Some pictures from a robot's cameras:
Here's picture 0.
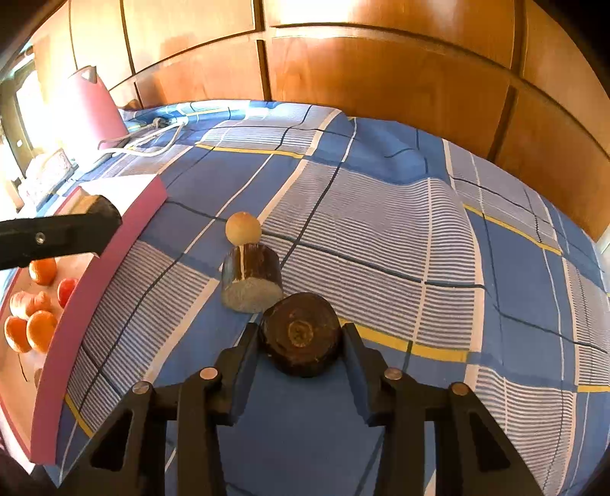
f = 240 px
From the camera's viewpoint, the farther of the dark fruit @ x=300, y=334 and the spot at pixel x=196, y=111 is the spot at pixel x=196, y=111.
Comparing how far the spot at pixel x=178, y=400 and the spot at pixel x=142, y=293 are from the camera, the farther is the spot at pixel x=142, y=293.
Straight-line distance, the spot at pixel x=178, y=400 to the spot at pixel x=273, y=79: 16.9 in.
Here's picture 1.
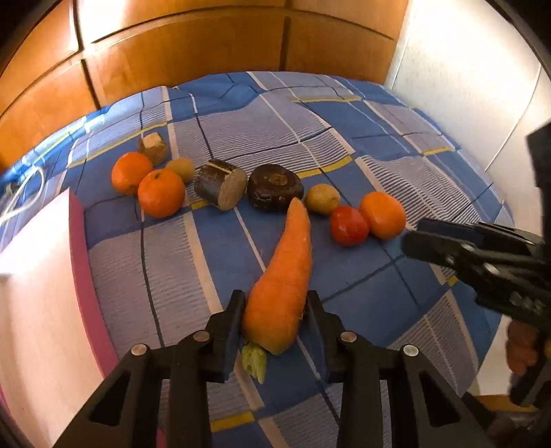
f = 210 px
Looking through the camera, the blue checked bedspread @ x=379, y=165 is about 7.5 in away.
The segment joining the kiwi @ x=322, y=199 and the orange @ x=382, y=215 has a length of 1.9 in.
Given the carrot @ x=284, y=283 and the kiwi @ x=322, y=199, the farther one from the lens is the kiwi.
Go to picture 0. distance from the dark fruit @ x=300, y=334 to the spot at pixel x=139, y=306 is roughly 4.6 in
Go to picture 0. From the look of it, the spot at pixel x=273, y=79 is 11.8 in from the camera.
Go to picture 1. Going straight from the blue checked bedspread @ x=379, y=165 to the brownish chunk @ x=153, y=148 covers 8.9 in.
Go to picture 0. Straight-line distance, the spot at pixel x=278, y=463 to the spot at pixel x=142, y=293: 5.6 in.
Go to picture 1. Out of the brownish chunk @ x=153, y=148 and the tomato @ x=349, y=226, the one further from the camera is the brownish chunk.
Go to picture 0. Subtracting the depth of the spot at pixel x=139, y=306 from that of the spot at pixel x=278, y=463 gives -2.1 in.
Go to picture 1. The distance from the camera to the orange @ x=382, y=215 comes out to 5.5 in.
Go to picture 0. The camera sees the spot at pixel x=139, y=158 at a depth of 11.4 in.
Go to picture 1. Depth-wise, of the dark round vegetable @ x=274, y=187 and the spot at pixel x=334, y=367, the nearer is the spot at pixel x=334, y=367.
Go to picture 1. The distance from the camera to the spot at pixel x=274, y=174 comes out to 6.2 in.
